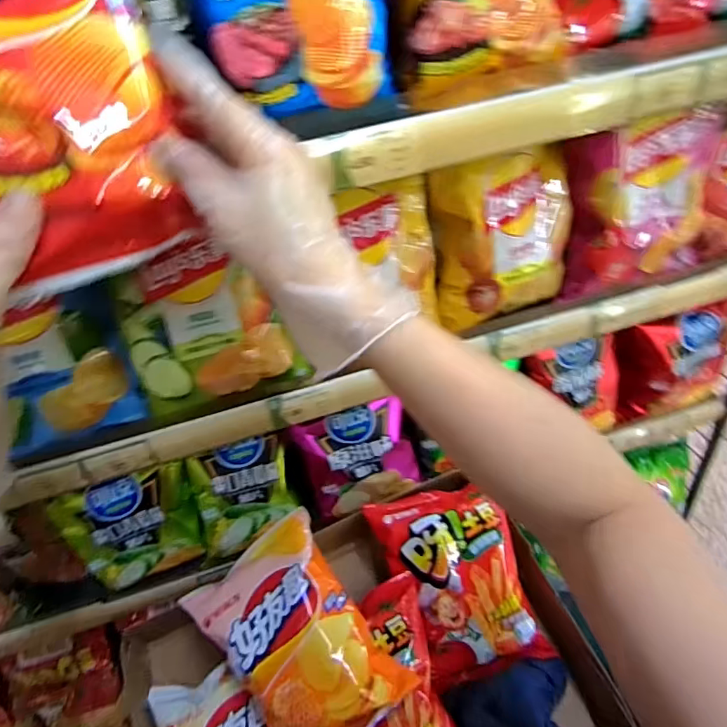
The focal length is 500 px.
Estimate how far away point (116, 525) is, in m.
0.558
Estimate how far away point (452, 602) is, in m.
0.501
